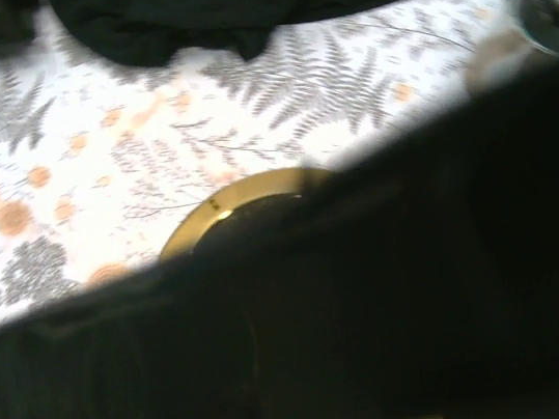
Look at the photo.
depth from camera for pixel 190,68
Answer:
34.9 centimetres
How far away does pixel 106,57 sit from the point where this was shot?
Answer:
34.7 centimetres
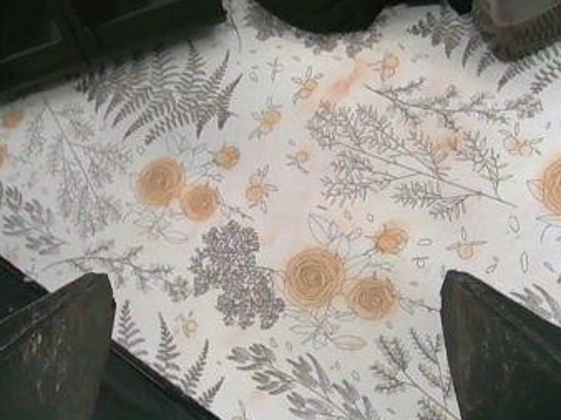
depth from camera for pixel 523,122
Answer:
41.7 centimetres
How far away does pixel 30,399 sit from the point where this was shot?
Answer:
10.2 centimetres
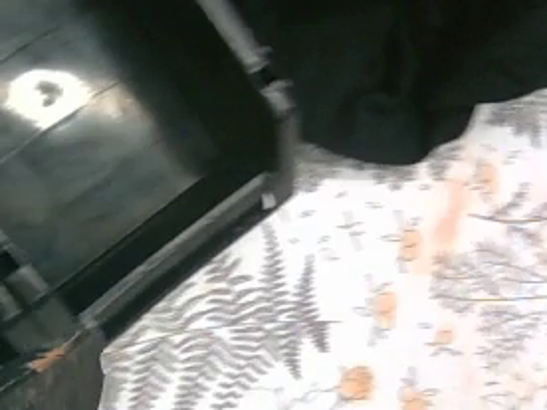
depth from camera for pixel 113,296
Answer:
30.1 centimetres
How far away does pixel 403,18 sit from the point where this was shot?
Answer:
37.2 centimetres
